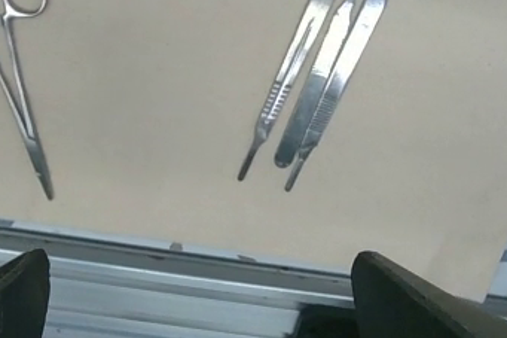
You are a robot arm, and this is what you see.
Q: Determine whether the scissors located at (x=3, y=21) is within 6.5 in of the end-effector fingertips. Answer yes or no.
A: No
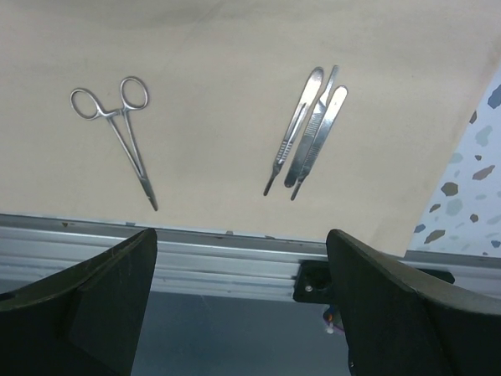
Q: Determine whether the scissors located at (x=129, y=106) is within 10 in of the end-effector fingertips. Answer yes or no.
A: Yes
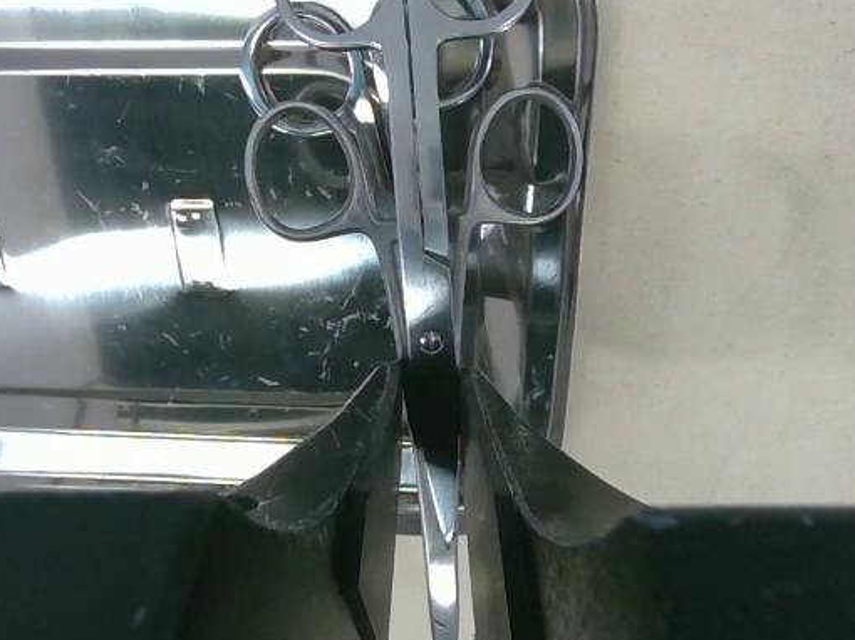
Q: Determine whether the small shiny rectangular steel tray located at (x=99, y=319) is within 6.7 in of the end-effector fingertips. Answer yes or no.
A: Yes
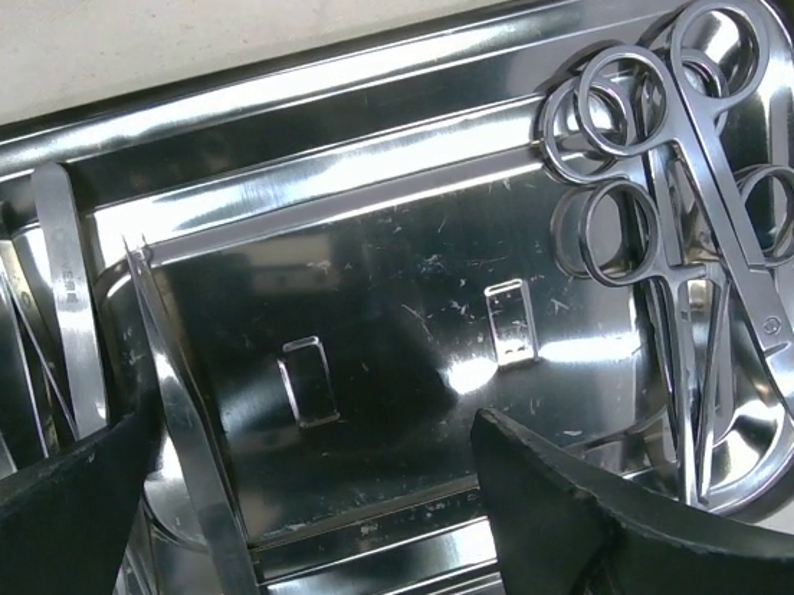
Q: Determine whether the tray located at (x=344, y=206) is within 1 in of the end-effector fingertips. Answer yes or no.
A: No
